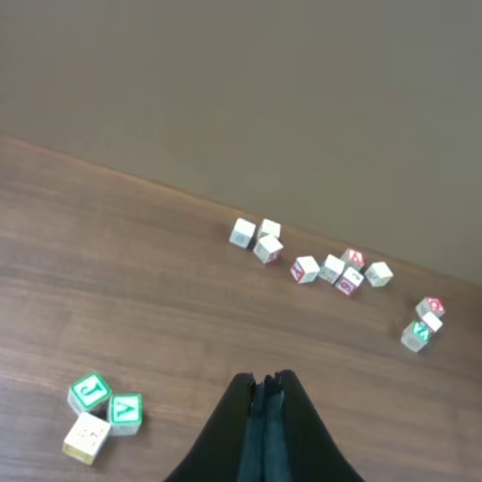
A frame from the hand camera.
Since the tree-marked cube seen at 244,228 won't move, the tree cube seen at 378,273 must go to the left in the image to meet it.
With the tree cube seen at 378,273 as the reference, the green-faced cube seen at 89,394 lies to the left in the picture.
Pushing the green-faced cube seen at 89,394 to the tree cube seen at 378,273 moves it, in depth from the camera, farther
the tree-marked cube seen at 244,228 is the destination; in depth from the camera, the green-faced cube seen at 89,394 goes farther
